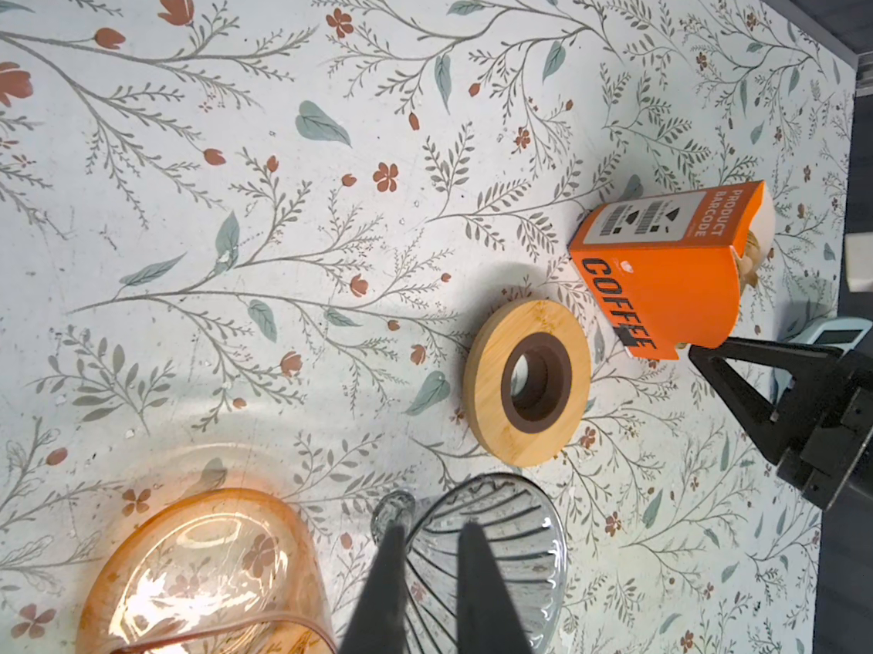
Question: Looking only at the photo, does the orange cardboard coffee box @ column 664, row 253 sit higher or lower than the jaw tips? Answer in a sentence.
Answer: In the photo, the orange cardboard coffee box @ column 664, row 253 appears higher than the jaw tips.

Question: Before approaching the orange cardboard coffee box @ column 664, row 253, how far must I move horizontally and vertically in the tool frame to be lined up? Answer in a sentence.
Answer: Go 14.6cm right and 5.1cm down.

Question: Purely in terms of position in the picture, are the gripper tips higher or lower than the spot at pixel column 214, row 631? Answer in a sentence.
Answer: The gripper tips are higher in the picture.

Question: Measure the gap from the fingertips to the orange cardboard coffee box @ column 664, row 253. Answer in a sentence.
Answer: That's about 27.0cm.

